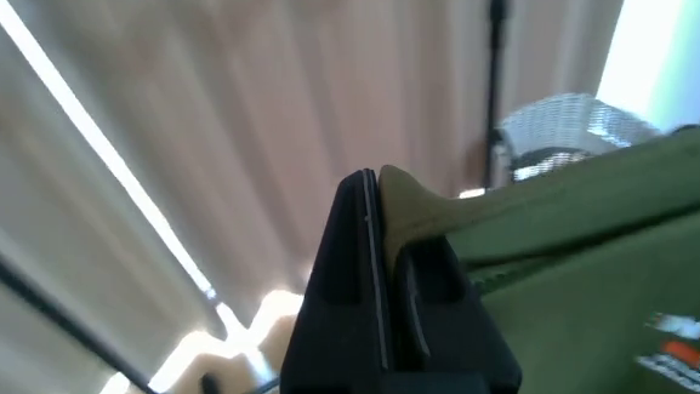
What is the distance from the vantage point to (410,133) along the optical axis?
3.105ft

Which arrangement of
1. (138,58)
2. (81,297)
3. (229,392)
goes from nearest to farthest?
(138,58)
(81,297)
(229,392)

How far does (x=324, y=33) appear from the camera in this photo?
72.7cm

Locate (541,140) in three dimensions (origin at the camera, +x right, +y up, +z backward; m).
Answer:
(0.442, 0.131, -0.912)

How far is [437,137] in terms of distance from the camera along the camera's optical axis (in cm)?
98.7

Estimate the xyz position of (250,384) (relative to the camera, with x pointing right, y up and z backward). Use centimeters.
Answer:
(-25.9, -49.0, -101.0)

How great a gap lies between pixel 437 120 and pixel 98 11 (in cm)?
70.0

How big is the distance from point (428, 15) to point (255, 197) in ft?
1.706

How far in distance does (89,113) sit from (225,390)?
0.749 m

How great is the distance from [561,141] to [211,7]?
81.2 centimetres

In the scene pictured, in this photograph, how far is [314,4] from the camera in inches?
27.17

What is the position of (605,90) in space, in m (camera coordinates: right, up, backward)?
(0.746, 0.311, -1.151)

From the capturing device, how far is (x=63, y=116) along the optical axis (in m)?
0.621

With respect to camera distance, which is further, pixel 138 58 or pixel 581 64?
pixel 581 64

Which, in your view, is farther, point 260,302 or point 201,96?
point 260,302

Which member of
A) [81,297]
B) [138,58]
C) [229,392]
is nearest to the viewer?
[138,58]

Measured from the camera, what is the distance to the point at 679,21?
1071 mm

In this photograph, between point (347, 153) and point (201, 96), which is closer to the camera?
point (201, 96)

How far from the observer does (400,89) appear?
0.864 meters

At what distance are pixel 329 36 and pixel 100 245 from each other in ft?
1.987

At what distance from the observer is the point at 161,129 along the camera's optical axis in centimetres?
69.8

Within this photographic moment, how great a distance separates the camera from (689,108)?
1.135 metres

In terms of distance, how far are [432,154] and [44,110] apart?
0.802m
